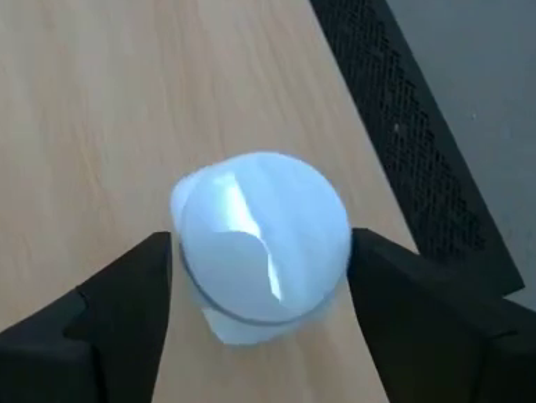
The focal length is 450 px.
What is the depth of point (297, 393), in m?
0.171
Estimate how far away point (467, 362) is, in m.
0.062
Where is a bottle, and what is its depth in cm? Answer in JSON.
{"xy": [257, 210], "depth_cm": 9.9}
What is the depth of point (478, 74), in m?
1.216
